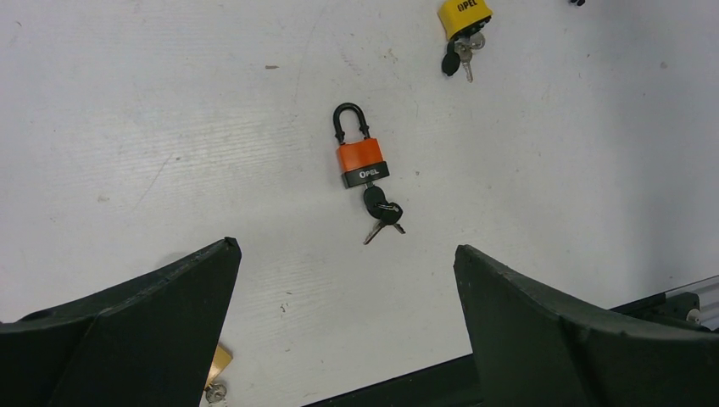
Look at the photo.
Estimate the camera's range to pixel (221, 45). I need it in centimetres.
about 34.3cm
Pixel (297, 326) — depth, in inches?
about 14.8in
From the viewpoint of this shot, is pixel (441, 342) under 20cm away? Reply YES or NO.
NO
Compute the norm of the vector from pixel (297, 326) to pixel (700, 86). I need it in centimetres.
about 64.3cm
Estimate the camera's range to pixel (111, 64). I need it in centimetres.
about 31.8cm
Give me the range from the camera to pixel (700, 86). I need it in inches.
about 20.5in
